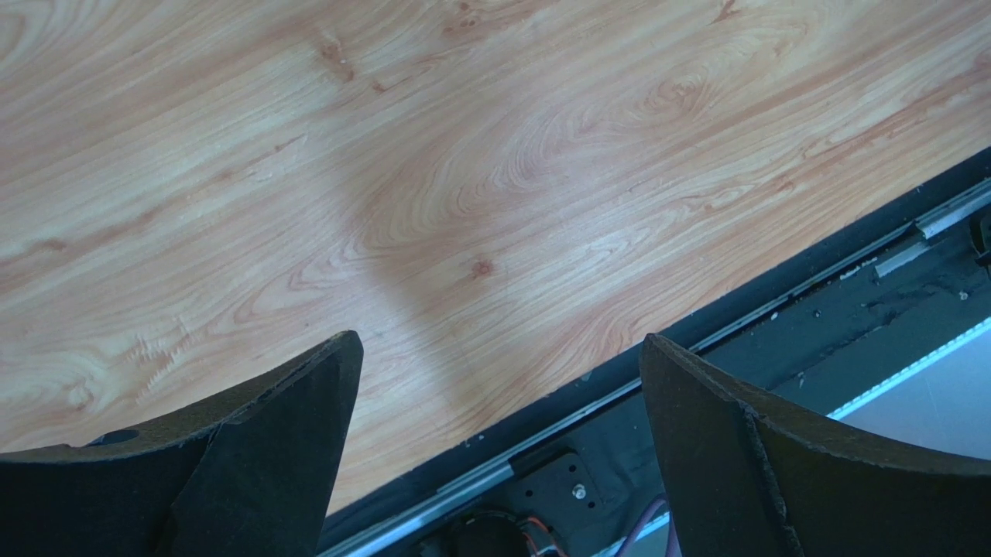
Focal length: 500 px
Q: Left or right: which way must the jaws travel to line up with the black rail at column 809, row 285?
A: Right
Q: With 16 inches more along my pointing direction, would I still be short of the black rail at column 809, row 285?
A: No
